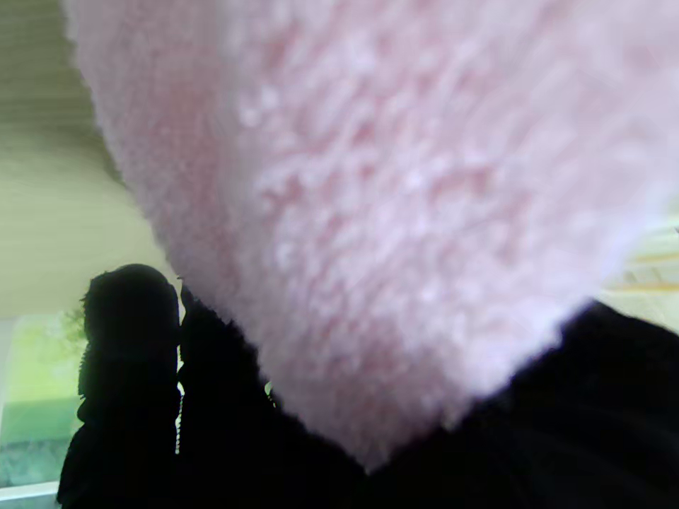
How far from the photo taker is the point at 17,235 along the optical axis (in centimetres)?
24.1

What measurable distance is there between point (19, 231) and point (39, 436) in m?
0.355

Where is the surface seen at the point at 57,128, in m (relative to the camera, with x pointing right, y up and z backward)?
(-0.117, 0.053, -0.153)

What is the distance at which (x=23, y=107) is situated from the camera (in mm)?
139

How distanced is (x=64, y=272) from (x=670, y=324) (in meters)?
0.759

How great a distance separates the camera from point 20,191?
0.641 feet

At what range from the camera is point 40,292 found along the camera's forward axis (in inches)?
13.80

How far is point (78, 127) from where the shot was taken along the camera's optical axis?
0.155m

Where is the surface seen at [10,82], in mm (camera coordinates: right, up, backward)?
(-115, 60, -127)

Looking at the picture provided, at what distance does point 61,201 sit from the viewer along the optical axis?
8.27 inches

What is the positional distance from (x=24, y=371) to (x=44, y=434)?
0.083 metres

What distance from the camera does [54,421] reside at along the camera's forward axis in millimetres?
452

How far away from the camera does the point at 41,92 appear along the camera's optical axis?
5.25 inches

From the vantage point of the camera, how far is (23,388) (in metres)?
0.455

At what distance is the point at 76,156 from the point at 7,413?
1.517 ft

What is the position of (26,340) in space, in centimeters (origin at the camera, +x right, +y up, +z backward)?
(-40.5, -11.2, -47.2)

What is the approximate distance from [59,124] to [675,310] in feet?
2.449
